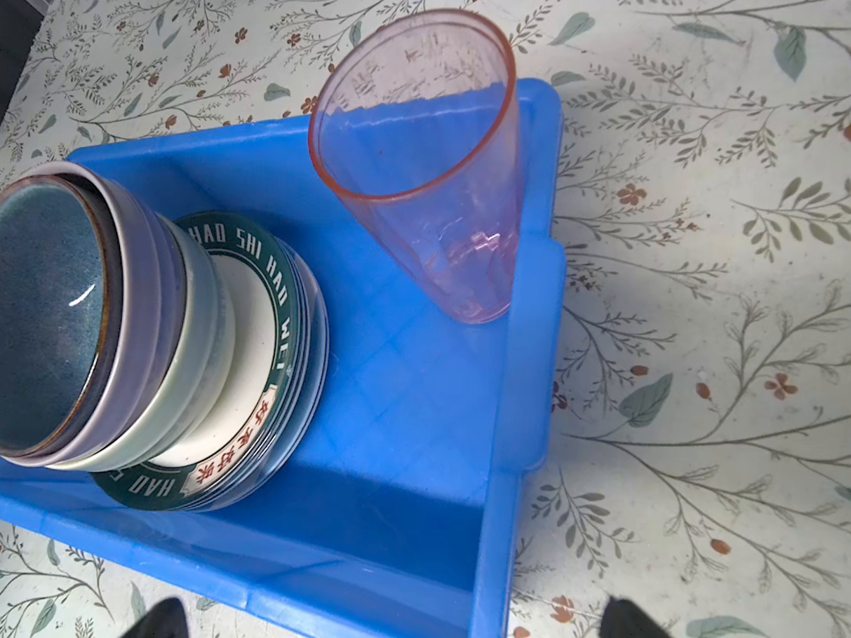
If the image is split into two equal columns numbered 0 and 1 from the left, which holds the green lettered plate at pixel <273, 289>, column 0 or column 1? column 0
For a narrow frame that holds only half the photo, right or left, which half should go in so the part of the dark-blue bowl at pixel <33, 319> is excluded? right
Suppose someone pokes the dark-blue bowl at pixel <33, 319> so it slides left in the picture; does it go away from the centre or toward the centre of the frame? away from the centre
